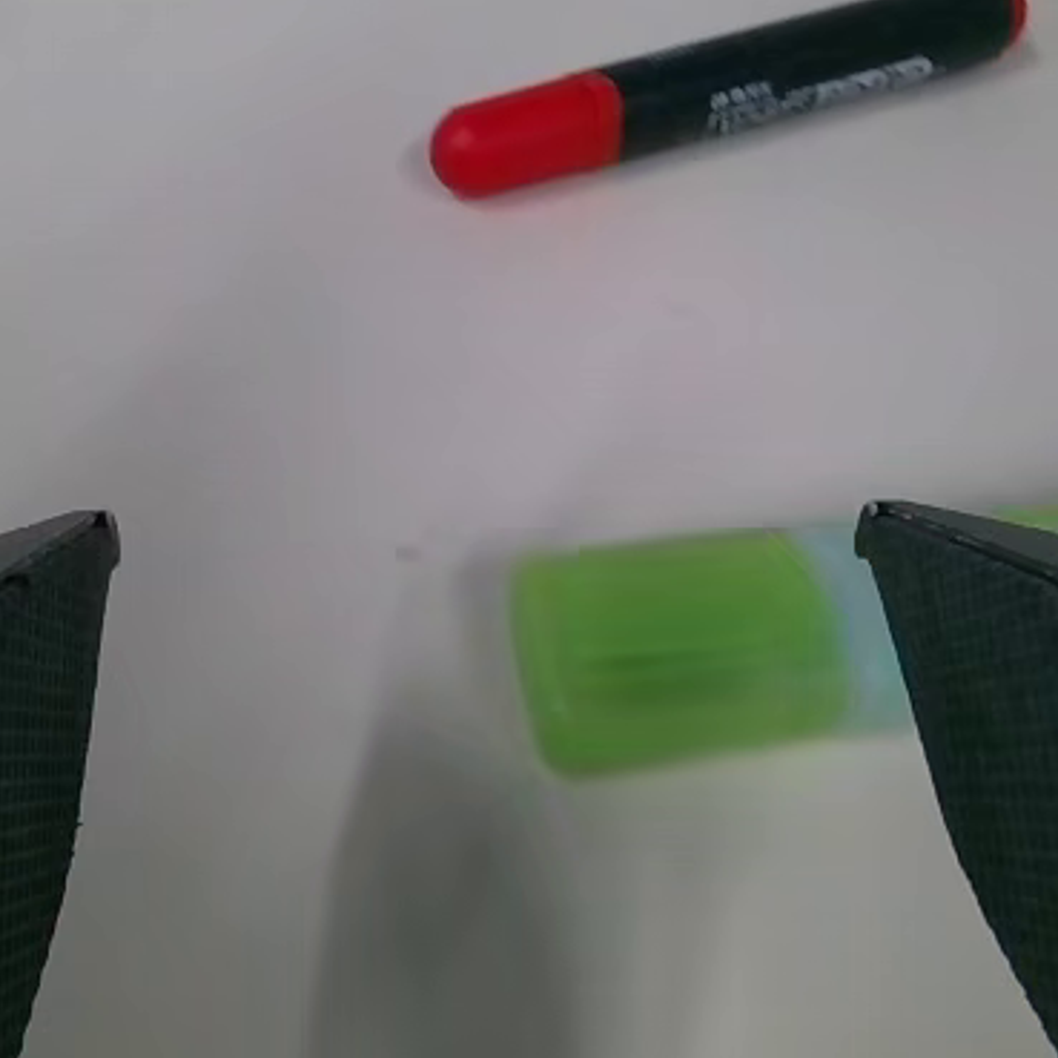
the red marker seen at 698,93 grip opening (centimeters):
2
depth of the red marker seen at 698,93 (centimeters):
21
